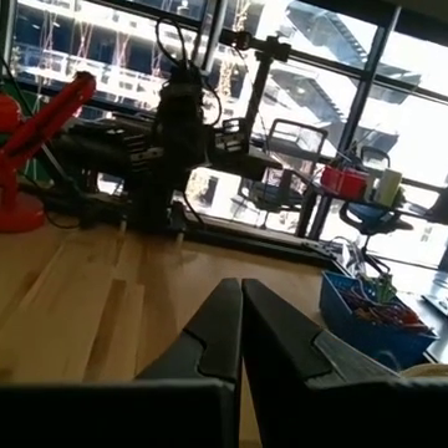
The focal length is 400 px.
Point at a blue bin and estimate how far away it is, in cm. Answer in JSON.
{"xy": [377, 340], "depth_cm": 47.5}
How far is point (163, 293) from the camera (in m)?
0.54
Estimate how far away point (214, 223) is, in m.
0.86
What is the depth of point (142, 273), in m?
0.58
